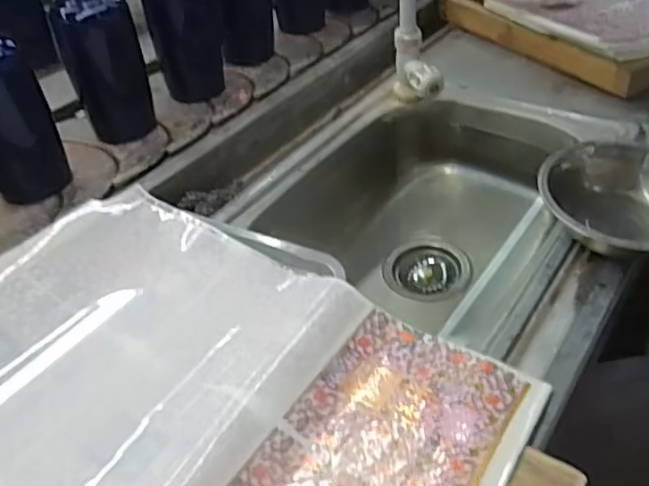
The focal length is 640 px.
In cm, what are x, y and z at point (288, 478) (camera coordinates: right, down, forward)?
(-2.4, 16.3, 45.0)

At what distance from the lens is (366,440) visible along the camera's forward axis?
18.33 inches

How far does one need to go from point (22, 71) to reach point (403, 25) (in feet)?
1.436

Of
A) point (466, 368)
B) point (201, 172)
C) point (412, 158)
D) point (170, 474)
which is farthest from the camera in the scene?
point (412, 158)

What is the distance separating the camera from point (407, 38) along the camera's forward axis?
81.0 cm

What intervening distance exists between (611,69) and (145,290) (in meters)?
0.638

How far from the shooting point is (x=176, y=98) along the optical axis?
86.2cm

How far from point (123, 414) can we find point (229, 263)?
0.177m

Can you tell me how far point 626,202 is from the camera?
0.635m

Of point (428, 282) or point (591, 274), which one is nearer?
point (591, 274)

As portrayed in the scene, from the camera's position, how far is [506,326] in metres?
0.542

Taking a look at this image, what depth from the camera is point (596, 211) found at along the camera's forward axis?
614 mm

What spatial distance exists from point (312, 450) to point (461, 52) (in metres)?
0.735

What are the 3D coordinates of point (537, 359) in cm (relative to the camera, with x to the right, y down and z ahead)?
(17.3, 9.5, 50.6)

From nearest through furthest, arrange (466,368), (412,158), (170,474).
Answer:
(170,474)
(466,368)
(412,158)

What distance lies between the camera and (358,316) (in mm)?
542

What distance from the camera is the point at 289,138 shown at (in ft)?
2.841

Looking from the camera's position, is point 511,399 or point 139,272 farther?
point 139,272

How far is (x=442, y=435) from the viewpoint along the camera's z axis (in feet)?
1.520

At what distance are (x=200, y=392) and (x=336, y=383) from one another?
0.105 metres

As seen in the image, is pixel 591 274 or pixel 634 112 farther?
pixel 634 112

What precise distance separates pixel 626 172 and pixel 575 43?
11.48 inches

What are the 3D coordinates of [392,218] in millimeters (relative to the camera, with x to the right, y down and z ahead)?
(93, -34, 867)
